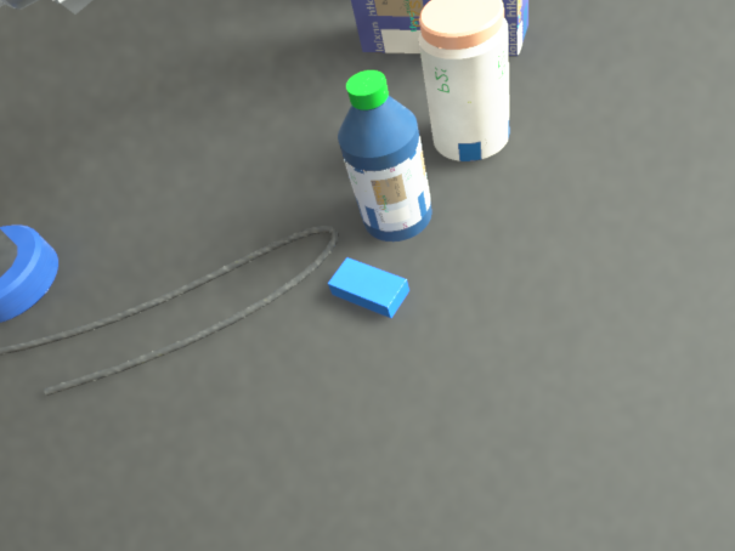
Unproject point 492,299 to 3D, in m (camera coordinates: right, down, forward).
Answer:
(0.103, 0.019, 0.497)

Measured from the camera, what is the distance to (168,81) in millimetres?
800

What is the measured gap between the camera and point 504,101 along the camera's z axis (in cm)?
55.7

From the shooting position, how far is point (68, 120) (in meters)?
0.792

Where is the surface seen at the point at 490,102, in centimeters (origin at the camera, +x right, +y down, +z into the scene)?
(10.9, -15.3, 54.3)

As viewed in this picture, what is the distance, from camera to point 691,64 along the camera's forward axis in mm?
619

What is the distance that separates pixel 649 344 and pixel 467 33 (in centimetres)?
28.0

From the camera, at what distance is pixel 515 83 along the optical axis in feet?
2.157

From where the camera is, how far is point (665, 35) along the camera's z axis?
0.655m

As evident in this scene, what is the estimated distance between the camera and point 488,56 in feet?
1.665

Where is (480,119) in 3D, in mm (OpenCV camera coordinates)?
(102, -141, 553)

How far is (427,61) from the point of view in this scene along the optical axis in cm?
52.7

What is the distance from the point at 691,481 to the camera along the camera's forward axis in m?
0.382
